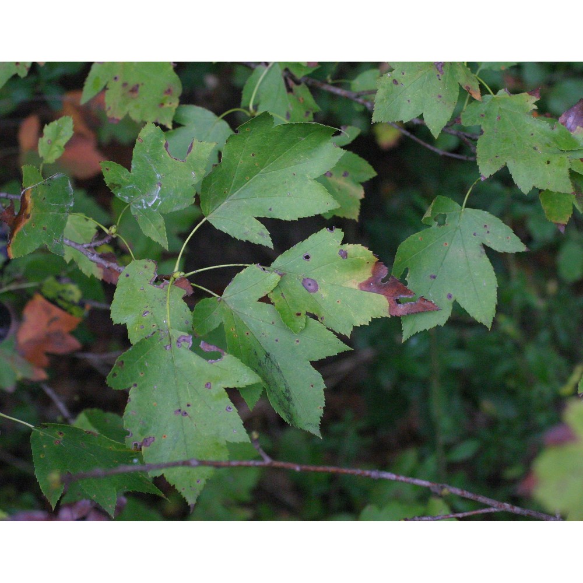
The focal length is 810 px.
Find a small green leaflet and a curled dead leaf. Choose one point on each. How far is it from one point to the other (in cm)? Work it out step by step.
Small green leaflet: pixel (179, 404), depth ≈ 35.8 cm
Curled dead leaf: pixel (45, 332), depth ≈ 50.9 cm
Difference across the image ≈ 10.8 cm
Depth difference = 50.9 - 35.8 = 15.1 cm
Total distance = sqrt(difference across the image^2 + depth difference^2) = sqrt(10.8^2 + 15.1^2) = 18.6 cm
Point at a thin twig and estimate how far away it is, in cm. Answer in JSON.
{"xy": [318, 470], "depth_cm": 36.2}
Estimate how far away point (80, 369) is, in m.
0.70
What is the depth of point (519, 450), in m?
0.64
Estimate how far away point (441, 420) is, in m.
0.62
